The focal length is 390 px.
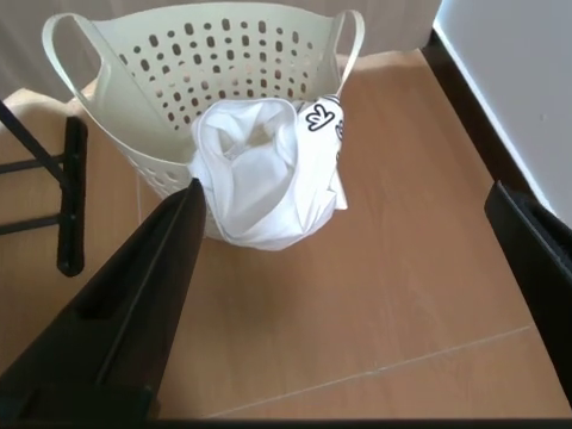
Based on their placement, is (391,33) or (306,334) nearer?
(306,334)

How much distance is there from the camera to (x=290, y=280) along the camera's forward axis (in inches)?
30.90

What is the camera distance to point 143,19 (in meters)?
0.690

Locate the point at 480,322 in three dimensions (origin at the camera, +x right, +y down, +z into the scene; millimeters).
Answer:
(378, 210, 719)

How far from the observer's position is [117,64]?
69.3 cm

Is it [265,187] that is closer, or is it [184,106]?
[265,187]

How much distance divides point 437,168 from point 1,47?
1008mm

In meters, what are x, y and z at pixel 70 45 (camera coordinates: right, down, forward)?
(-0.497, -0.391, 0.938)

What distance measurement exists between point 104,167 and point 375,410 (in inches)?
31.15

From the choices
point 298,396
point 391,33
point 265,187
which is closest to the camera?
point 265,187

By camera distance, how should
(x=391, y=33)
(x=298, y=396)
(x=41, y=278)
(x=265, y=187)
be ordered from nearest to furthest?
(x=265, y=187)
(x=298, y=396)
(x=41, y=278)
(x=391, y=33)

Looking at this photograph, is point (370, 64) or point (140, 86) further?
point (370, 64)

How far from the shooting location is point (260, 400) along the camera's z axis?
2.202 ft

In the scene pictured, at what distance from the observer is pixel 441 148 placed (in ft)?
3.043

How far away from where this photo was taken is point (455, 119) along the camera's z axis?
0.973m

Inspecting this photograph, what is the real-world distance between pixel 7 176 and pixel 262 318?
689mm

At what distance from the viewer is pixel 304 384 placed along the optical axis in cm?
68.2

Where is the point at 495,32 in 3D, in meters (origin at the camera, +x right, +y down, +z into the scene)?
(0.451, -0.392, 0.797)

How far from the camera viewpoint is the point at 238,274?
2.618 ft

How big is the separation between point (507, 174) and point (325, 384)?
0.599 metres

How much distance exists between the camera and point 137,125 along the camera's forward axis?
2.472 feet

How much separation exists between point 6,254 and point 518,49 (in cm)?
113.1

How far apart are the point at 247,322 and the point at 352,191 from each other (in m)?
0.365
